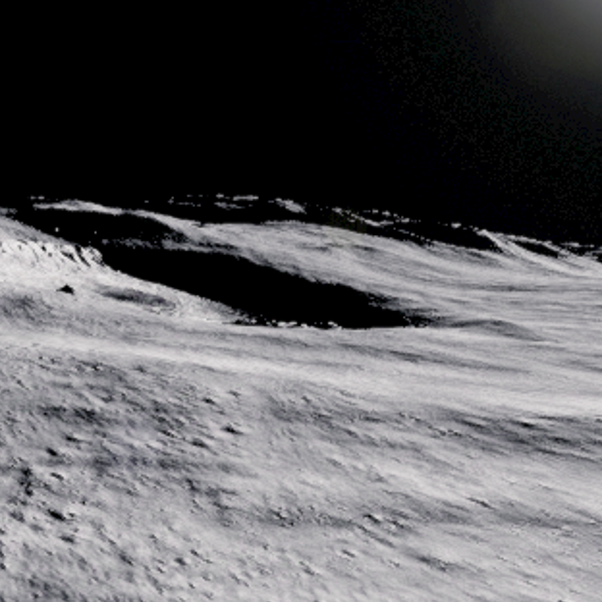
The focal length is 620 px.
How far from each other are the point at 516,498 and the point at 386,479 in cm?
559

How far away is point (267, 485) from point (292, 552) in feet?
21.0

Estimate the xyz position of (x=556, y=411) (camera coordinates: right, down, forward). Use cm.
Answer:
(1839, 833, 4623)

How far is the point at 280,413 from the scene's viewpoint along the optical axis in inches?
1483

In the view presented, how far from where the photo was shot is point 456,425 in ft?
129

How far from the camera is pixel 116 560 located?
18.2 metres

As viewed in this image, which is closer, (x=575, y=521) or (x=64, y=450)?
(x=575, y=521)

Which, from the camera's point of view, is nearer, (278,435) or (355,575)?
(355,575)

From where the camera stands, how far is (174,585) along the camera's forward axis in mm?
16974

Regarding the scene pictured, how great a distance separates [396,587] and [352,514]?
5.99 metres

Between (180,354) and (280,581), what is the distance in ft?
147

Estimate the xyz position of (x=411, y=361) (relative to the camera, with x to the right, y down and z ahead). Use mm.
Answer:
(13274, 7861, 76718)

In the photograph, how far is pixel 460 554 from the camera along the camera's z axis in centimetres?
2083

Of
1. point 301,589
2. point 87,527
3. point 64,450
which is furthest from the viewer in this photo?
point 64,450

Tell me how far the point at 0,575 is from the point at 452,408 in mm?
33540

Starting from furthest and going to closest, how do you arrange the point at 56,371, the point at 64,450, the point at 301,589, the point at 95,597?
the point at 56,371
the point at 64,450
the point at 301,589
the point at 95,597

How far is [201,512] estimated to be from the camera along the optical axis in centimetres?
2257

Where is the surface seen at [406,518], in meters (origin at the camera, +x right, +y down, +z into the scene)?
(3.99, 8.55, 24.02)

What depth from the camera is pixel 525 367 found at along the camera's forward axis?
81.3 metres

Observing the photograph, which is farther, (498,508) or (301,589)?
(498,508)

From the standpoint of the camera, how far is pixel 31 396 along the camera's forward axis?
34.7 metres

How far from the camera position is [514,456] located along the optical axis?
3445 centimetres

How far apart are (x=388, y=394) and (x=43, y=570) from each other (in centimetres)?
3326
